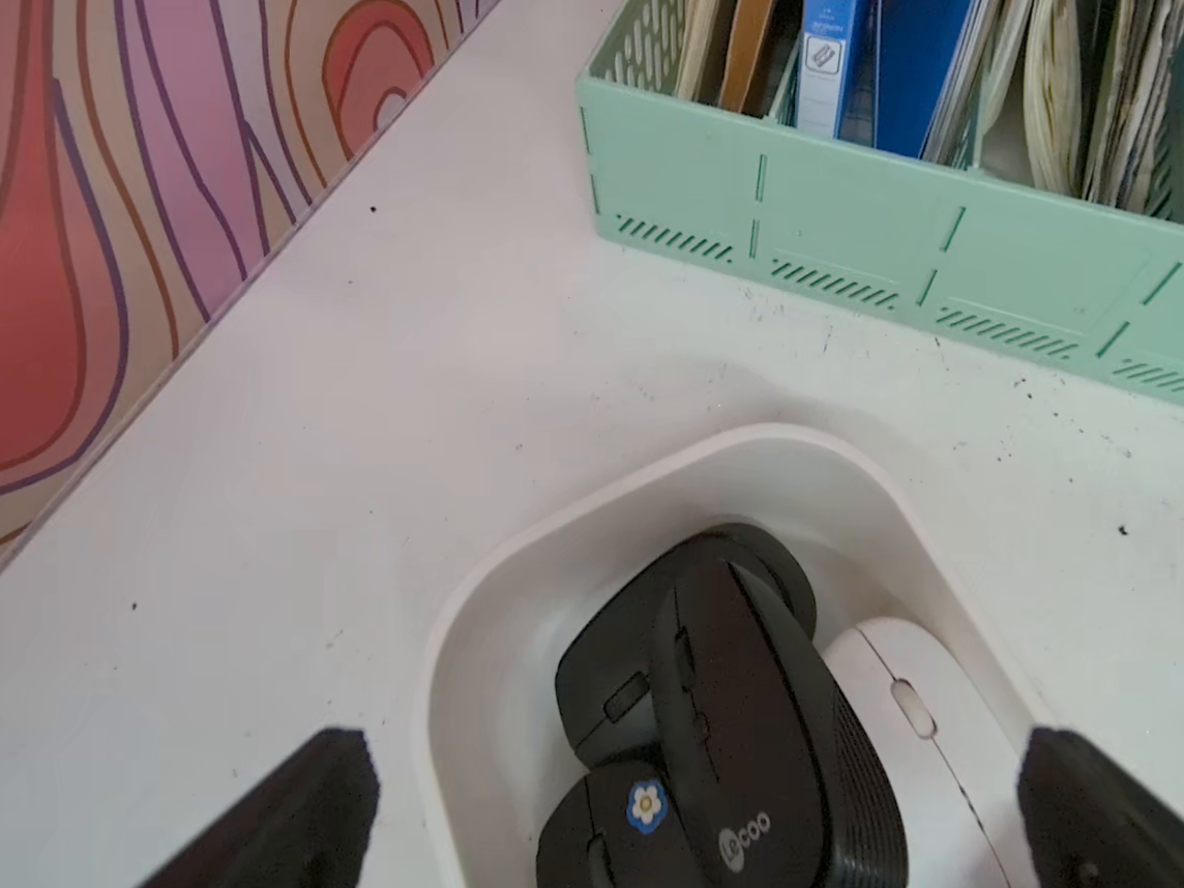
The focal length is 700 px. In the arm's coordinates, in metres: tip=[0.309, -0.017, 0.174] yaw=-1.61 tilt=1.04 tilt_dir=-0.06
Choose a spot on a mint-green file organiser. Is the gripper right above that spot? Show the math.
Mint-green file organiser: at (984, 272)
Spot straight below the gripper: (679, 814)
Error right in the image ≈ 0.126 m
Error up in the image ≈ 0.182 m
Image right, in the arm's axes = (cos(yaw), sin(yaw)) = (cos(-1.61), sin(-1.61)) = (-0.039, -0.999)
Image up, in the arm's axes = (-sin(yaw), cos(yaw)) = (0.999, -0.039)
Move = error right × image right + error up × image up = 0.126 × (-0.039, -0.999) + 0.182 × (0.999, -0.039) = (0.177, -0.133) m
Goal = tip + move = (0.309, -0.017) + (0.177, -0.133) = (0.486, -0.150) m
Distance to move = √(0.177² + (-0.133)²) = 0.221 m
Lined up (within 0.02 m)? 0.221 ≥ 0.02, so no
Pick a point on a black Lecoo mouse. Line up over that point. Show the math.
Black Lecoo mouse: at (769, 767)
Spot straight below the gripper: (679, 814)
Error right in the image ≈ 0.023 m
Error up in the image ≈ 0.009 m
Image right, in the arm's axes = (cos(yaw), sin(yaw)) = (cos(-1.61), sin(-1.61)) = (-0.039, -0.999)
Image up, in the arm's axes = (-sin(yaw), cos(yaw)) = (0.999, -0.039)
Move = error right × image right + error up × image up = 0.023 × (-0.039, -0.999) + 0.009 × (0.999, -0.039) = (0.008, -0.023) m
Goal = tip + move = (0.309, -0.017) + (0.008, -0.023) = (0.317, -0.040) m
Distance to move = √(0.008² + (-0.023)²) = 0.024 m
Already lined up (within 0.02 m)? 0.024 ≥ 0.02, so no
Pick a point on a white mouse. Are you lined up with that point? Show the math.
White mouse: at (914, 736)
Spot straight below the gripper: (679, 814)
Error right in the image ≈ 0.065 m
Error up in the image ≈ 0.017 m
Image right, in the arm's axes = (cos(yaw), sin(yaw)) = (cos(-1.61), sin(-1.61)) = (-0.039, -0.999)
Image up, in the arm's axes = (-sin(yaw), cos(yaw)) = (0.999, -0.039)
Move = error right × image right + error up × image up = 0.065 × (-0.039, -0.999) + 0.017 × (0.999, -0.039) = (0.014, -0.066) m
Goal = tip + move = (0.309, -0.017) + (0.014, -0.066) = (0.323, -0.083) m
Distance to move = √(0.014² + (-0.066)²) = 0.067 m
Lined up (within 0.02 m)? 0.067 ≥ 0.02, so no
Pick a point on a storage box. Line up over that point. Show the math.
Storage box: at (769, 443)
Spot straight below the gripper: (679, 814)
Error right in the image ≈ 0.030 m
Error up in the image ≈ 0.103 m
Image right, in the arm's axes = (cos(yaw), sin(yaw)) = (cos(-1.61), sin(-1.61)) = (-0.039, -0.999)
Image up, in the arm's axes = (-sin(yaw), cos(yaw)) = (0.999, -0.039)
Move = error right × image right + error up × image up = 0.030 × (-0.039, -0.999) + 0.103 × (0.999, -0.039) = (0.102, -0.034) m
Goal = tip + move = (0.309, -0.017) + (0.102, -0.034) = (0.411, -0.051) m
Distance to move = √(0.102² + (-0.034)²) = 0.108 m
Already lined up (within 0.02 m)? 0.108 ≥ 0.02, so no
